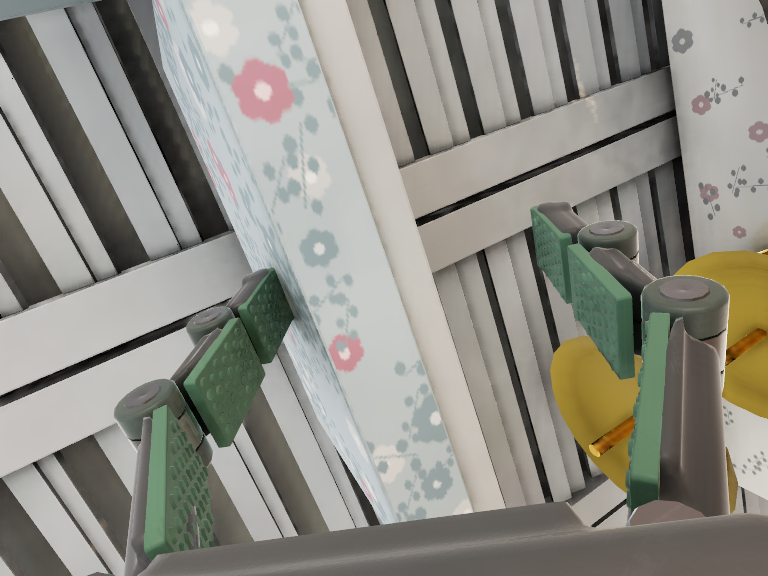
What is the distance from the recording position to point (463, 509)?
0.618 ft

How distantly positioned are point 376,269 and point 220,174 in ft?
0.360

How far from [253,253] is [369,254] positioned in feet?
0.343

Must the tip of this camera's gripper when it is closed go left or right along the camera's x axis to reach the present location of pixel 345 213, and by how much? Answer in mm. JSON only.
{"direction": "left", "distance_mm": 20}

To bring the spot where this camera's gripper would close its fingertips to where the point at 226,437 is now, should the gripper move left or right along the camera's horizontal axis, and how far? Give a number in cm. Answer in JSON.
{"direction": "left", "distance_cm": 5.2}

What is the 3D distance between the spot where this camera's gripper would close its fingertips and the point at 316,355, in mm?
46

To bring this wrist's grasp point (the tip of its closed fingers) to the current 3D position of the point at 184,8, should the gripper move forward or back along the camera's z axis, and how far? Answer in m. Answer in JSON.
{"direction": "back", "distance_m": 0.046}

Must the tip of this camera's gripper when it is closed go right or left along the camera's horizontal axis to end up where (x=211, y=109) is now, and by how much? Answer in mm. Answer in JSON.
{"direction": "left", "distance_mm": 66}

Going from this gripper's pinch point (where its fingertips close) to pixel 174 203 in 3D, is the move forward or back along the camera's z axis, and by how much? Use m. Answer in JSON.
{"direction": "forward", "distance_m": 0.138}

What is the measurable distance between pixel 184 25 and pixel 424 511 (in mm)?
186

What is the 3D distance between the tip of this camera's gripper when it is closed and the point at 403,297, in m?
0.007

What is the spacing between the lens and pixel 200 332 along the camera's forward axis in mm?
147

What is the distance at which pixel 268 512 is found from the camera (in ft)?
1.209

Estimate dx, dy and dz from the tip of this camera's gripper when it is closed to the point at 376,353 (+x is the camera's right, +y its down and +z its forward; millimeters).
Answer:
(-10, 26, -9)

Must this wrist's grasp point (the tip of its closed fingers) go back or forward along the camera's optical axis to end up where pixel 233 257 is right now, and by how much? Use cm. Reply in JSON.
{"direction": "forward", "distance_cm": 14.9}

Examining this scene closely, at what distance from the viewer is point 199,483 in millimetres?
108

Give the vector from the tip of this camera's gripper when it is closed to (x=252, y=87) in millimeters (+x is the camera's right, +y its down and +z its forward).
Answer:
(-45, -55, -38)

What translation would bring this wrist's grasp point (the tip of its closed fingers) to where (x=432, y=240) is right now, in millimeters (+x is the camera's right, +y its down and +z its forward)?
(33, -37, 209)

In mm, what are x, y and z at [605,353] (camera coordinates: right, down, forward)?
(57, 17, 118)

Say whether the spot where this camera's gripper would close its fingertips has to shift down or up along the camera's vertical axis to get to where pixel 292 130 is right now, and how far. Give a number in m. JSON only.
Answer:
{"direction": "up", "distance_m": 0.045}
